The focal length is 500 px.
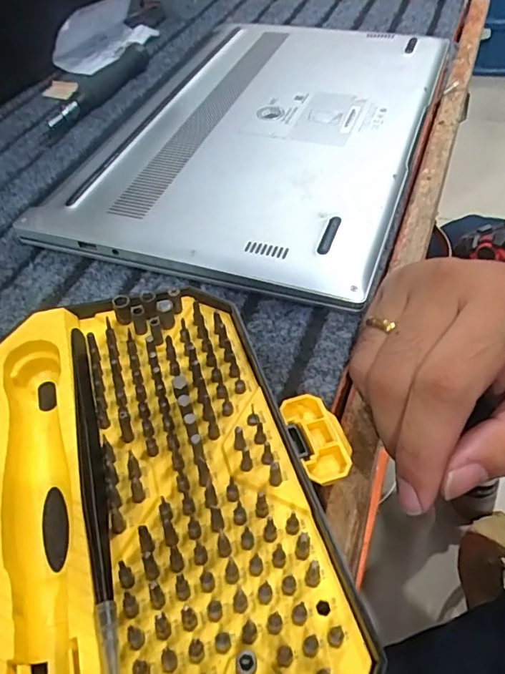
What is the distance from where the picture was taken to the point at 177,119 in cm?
36.1

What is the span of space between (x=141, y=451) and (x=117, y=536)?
33 millimetres

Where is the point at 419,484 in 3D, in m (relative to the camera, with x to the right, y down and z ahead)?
(0.058, 0.051, 0.176)

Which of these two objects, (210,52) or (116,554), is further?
(210,52)

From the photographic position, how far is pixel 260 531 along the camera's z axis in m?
0.170

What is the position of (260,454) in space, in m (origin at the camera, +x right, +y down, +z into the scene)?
(0.003, 0.044, 0.187)

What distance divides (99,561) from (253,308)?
145 millimetres

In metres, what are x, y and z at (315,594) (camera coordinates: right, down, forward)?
(0.020, 0.080, 0.157)

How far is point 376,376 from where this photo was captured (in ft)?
0.621

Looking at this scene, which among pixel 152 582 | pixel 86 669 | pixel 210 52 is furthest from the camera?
pixel 210 52

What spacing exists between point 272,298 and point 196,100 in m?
0.205

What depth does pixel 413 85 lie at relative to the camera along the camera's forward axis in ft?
1.227

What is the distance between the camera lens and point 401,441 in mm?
180

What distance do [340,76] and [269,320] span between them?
0.237 m

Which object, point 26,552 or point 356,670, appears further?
point 26,552

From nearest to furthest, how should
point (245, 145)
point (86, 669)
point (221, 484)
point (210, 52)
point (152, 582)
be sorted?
1. point (86, 669)
2. point (152, 582)
3. point (221, 484)
4. point (245, 145)
5. point (210, 52)

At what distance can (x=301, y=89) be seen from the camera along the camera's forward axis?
372mm

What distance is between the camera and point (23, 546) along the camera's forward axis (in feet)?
0.568

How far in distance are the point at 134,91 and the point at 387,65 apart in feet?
0.700

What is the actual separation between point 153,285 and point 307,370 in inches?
4.04

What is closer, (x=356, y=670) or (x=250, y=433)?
(x=356, y=670)

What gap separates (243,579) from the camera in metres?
0.160

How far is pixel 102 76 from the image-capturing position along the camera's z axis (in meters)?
0.421
